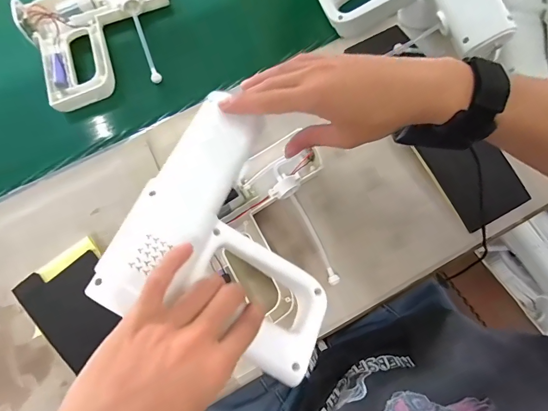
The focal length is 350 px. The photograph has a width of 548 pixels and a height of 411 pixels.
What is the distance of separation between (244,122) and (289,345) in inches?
7.81

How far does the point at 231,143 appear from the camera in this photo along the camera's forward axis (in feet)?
1.042

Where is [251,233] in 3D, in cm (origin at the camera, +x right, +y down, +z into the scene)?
(-2.7, 3.3, 41.8)

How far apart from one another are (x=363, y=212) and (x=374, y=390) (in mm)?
208

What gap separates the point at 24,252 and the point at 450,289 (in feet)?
3.106

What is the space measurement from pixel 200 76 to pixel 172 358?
64.6 cm

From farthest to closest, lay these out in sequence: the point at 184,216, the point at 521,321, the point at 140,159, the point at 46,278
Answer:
the point at 521,321 > the point at 140,159 > the point at 46,278 > the point at 184,216

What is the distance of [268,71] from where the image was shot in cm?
32.8

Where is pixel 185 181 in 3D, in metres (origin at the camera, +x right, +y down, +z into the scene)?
(-0.074, -0.020, 0.295)

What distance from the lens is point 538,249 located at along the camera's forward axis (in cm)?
73.3

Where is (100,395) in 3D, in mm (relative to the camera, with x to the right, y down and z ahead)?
(-92, 101, 188)

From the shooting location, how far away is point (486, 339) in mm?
359

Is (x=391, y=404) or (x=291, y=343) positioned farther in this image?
(x=391, y=404)

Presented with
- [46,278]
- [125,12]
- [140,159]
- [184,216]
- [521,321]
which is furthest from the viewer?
[521,321]

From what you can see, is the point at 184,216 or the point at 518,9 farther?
the point at 518,9

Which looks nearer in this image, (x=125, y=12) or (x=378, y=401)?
(x=378, y=401)

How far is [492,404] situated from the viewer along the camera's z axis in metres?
0.295

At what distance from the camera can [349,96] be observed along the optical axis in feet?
0.937

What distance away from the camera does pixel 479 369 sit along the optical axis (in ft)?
1.106

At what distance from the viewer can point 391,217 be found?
456 mm

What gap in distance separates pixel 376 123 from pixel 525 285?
0.785 meters

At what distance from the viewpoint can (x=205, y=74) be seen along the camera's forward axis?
741mm

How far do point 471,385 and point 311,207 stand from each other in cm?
24.5
